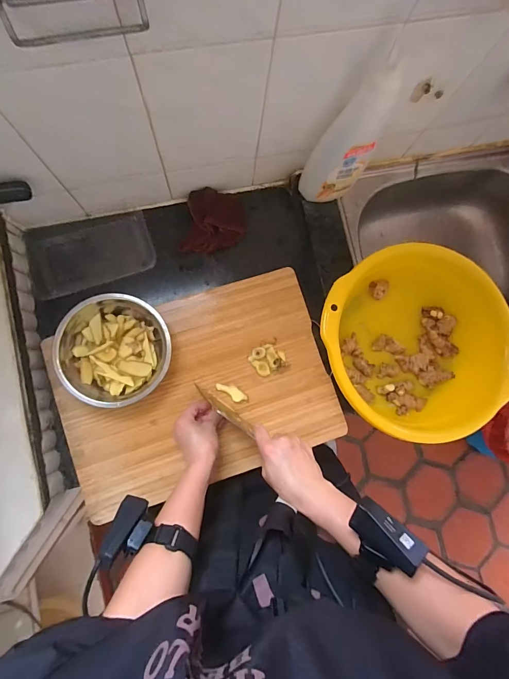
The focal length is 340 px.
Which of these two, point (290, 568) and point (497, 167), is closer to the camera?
point (290, 568)

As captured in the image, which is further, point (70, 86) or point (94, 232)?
point (94, 232)

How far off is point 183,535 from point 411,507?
125.6 cm

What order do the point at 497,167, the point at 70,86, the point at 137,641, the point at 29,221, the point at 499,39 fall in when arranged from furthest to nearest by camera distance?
the point at 497,167 → the point at 29,221 → the point at 499,39 → the point at 70,86 → the point at 137,641

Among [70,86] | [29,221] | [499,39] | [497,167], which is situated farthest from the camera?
[497,167]

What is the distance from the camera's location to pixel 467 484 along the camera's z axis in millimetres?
1451

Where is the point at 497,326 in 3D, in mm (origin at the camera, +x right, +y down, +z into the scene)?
(388, -20, 537)

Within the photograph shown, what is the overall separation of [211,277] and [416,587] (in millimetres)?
508

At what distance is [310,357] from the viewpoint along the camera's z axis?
58.9 centimetres

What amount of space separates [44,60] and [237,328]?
0.407m

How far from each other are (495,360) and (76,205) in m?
0.727

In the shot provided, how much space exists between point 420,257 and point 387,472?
3.475 ft

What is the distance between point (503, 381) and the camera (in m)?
0.525

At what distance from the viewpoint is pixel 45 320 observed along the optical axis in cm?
57.5

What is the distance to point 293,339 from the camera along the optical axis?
0.589 metres

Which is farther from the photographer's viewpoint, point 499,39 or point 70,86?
point 499,39

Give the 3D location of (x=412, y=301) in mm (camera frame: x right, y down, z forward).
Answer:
(294, -72, 628)

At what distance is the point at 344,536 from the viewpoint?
37.5 centimetres

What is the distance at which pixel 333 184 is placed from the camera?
560 millimetres

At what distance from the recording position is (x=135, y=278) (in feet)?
1.922

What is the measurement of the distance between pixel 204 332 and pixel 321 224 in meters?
0.287

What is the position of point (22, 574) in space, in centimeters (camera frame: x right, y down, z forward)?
(-52.1, 52.8, 75.9)

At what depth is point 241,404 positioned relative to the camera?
1.855 feet
